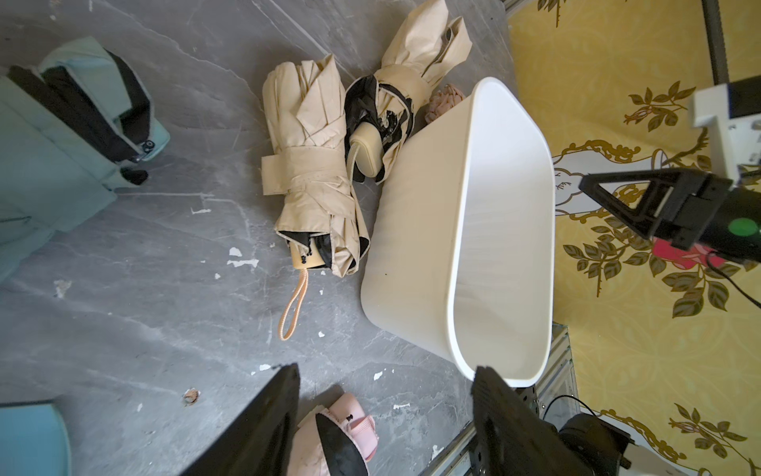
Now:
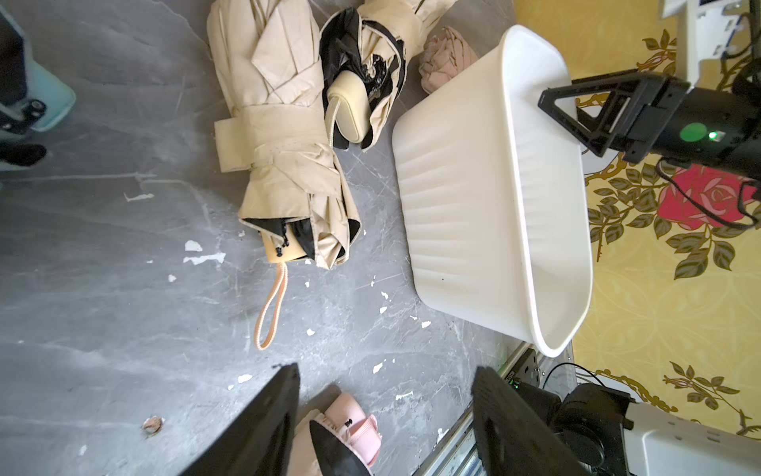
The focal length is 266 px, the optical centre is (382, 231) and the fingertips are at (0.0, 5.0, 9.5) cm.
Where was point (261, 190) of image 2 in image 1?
[294, 210]
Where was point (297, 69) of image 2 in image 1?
[327, 121]
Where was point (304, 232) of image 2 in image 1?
[324, 245]
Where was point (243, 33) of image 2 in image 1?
[291, 95]
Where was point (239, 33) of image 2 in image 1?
[288, 95]
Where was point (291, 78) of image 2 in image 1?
[323, 127]
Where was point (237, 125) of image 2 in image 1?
[279, 160]
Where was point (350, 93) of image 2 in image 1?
[367, 139]
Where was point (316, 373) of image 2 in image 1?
[323, 372]
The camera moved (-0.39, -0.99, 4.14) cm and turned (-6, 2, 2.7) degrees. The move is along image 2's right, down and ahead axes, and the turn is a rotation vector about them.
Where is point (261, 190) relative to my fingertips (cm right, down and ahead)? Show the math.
In image 1: (294, 210)
Lens distortion: small
With the camera's turn undone = (294, 210) rotated by (6, -2, -2.7) degrees = (281, 186)
Disparity in x = 281 - 261 = 20 px
Pixels from centre = 281 - 382 = -101 px
Depth = (focal length · move right - pixels from centre · move ahead) / disparity = (266 · (-0.39) - (-101) · 4.14) / 20 = (-103.74 - (-418.14)) / 20 = 314.4 / 20 = 15.7 cm
Right of the camera ≈ -7.1 cm
Down from the camera ≈ -2.2 cm
From the fingertips = (right, down, depth) - fingertips = (-7.1, -2.2, 15.7) - (0.0, 5.0, 9.5) = (-7.1, -7.2, 6.2) cm
Between the fingers? no
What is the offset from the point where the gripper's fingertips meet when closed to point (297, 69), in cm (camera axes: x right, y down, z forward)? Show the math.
In image 1: (327, 121)
Lens distortion: small
With the camera's turn undone = (327, 121) rotated by (6, -2, -2.7) degrees = (308, 89)
Disparity in y = 89 - 69 = 20 px
Pixels from centre = 89 - 231 = -142 px
Depth = (focal length · move down - pixels from centre · move ahead) / disparity = (266 · (-0.99) - (-142) · 4.14) / 20 = (-263.34 - (-587.88)) / 20 = 324.54 / 20 = 16.2 cm
Right of the camera ≈ -5.2 cm
Down from the camera ≈ -9.2 cm
From the fingertips = (right, down, depth) - fingertips = (-5.2, -9.2, 16.2) - (0.0, 5.0, 9.5) = (-5.2, -14.2, 6.7) cm
Between the fingers? no
